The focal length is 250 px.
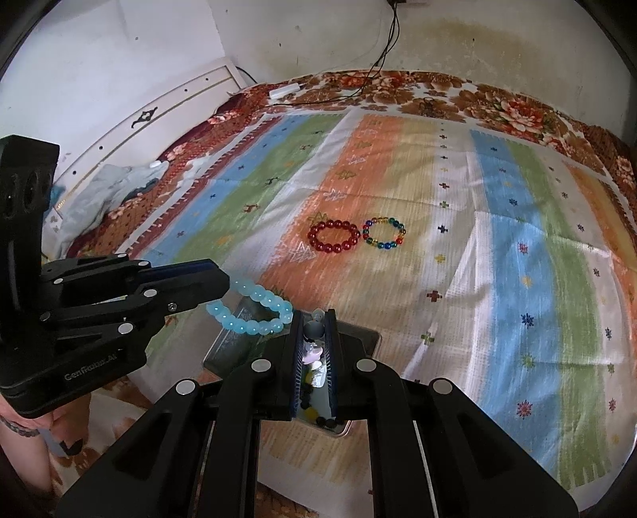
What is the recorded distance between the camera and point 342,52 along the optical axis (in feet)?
2.570

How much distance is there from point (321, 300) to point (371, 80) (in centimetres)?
95.7

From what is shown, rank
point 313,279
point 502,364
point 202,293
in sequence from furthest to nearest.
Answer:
point 313,279 > point 502,364 > point 202,293

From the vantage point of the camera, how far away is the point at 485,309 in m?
0.242

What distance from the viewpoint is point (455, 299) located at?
261 millimetres

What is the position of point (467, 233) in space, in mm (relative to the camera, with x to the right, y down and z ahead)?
(222, -41, 314)

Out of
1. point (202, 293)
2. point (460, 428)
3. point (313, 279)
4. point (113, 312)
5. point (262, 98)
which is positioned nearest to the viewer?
point (460, 428)

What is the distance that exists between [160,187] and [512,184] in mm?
912

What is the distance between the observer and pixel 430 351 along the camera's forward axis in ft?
0.748

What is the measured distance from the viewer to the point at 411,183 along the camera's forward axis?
0.409 meters

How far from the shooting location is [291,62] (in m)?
0.906

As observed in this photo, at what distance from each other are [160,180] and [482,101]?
1.137m

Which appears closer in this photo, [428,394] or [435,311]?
[428,394]

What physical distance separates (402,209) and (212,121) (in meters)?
0.925

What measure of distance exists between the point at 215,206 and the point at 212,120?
68.5 cm

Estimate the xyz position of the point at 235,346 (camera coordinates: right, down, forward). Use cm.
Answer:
(-8.2, 8.5, 22.4)

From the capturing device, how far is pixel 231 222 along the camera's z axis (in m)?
0.424

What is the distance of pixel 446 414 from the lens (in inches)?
1.99

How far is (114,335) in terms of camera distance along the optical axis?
6.5 cm

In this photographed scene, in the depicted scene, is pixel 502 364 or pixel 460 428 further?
pixel 502 364

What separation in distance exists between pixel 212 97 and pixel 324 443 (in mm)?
1362

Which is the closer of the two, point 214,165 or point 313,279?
point 313,279

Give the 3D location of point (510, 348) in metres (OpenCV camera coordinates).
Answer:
(0.223, 0.101, 0.205)
